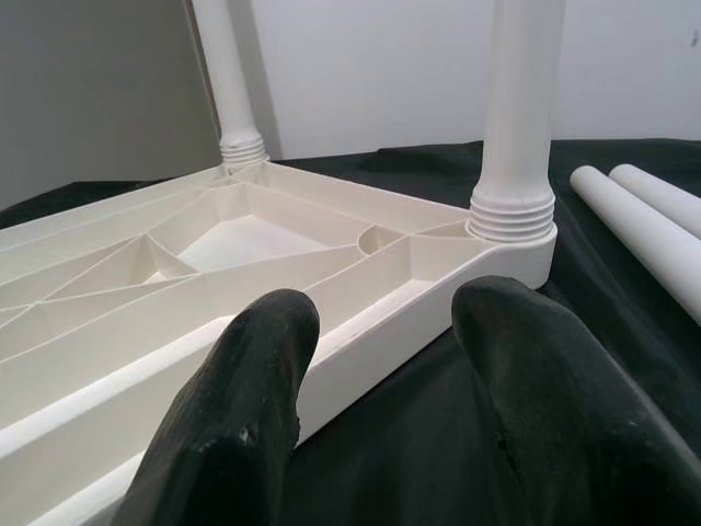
Give an estimate of the distance between the standing leg located at (515, 121) and the spot at pixel (690, 238). I need it in cm. Write 'none' for anything that's not in the picture. 10.4 cm
Estimate how far from the lens the spot at pixel (186, 339) is. I need it in cm. 25.9 cm
Give the 3D distance separating the spot at pixel (180, 336) and the spot at pixel (186, 281). I need it in cm. 3.4 cm
